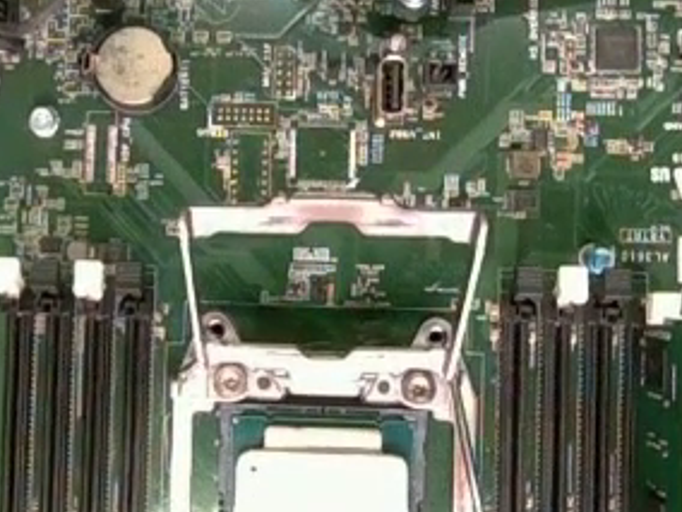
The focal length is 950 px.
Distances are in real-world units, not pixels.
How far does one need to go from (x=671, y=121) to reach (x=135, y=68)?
0.136 m

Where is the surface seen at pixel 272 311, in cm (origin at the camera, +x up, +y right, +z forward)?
(-1.4, -1.8, 24.2)

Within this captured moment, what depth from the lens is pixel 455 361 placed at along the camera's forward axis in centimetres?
23.4

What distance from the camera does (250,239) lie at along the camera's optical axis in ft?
0.779

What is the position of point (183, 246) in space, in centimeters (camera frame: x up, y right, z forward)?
(0.2, -3.8, 22.8)

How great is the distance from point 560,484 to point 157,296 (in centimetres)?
11.1

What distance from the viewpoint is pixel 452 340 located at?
9.23 inches

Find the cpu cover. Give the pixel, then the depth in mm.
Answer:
(334,219), 241 mm

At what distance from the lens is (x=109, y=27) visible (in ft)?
0.795

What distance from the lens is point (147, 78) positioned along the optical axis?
23.6cm

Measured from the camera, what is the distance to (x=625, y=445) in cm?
24.0

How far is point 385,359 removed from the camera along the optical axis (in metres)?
0.234

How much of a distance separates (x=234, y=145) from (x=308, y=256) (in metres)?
0.034

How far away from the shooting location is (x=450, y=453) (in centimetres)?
24.1

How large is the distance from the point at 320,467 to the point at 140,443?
0.046 m
